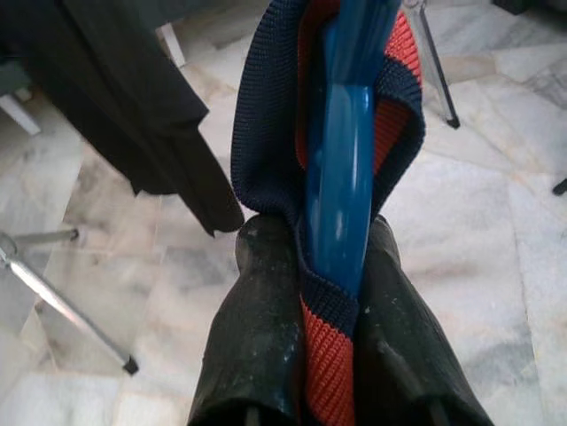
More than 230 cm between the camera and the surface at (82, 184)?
Nope.
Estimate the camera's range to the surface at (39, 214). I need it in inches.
About 41.0 in.
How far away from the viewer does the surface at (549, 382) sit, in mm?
About 658 mm.
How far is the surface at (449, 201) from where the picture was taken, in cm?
About 89.3 cm.
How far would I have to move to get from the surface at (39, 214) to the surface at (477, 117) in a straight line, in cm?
About 130.4 cm.
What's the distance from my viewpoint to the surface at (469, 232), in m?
About 0.850 m.
